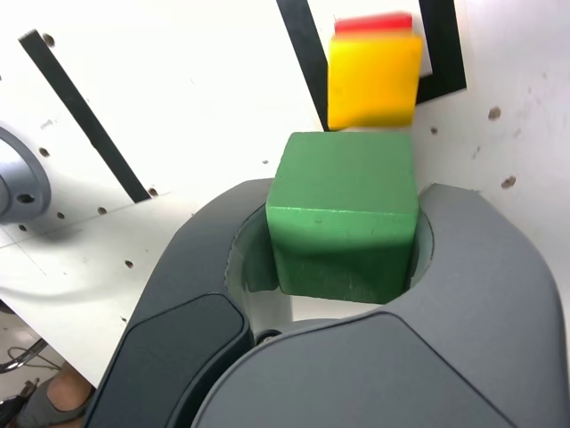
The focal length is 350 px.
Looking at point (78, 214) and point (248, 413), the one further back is point (78, 214).
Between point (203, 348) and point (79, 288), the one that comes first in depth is point (203, 348).
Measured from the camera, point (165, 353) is 7 cm away.
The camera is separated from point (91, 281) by 40 cm.
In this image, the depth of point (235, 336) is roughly 7 cm.
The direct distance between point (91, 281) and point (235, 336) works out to 40 cm.
